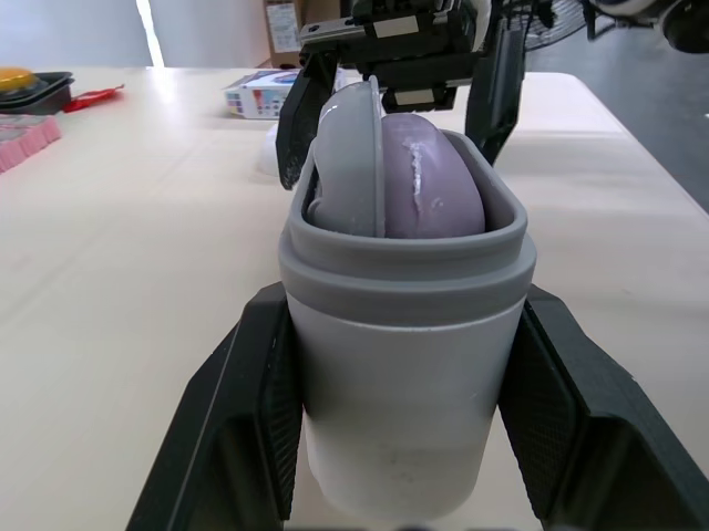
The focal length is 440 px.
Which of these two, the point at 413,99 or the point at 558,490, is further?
the point at 413,99

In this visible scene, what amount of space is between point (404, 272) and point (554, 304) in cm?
3.2

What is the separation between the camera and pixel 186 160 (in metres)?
0.414

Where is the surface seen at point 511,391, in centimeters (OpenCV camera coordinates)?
(2.9, 2.3, 8.0)

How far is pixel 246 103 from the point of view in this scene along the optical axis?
46.0 centimetres

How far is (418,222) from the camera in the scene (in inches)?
2.71

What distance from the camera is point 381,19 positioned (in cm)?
18.5

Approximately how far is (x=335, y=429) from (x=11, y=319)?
240 mm

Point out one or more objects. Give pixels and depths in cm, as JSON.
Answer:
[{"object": "case", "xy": [404, 333], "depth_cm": 6.4}, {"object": "purple soap bar", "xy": [434, 188], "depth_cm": 7.0}]

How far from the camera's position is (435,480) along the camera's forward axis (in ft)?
0.275

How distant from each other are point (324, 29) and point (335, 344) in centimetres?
17.4

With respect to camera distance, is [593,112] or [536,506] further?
[593,112]

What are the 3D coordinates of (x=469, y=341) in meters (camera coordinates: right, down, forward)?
(0.017, 0.012, 0.066)

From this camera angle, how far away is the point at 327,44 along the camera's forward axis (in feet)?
0.636

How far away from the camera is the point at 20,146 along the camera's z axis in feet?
1.376

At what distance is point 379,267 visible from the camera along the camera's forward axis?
2.41 inches

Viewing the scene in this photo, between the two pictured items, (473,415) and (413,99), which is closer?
(473,415)

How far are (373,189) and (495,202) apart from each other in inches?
0.86
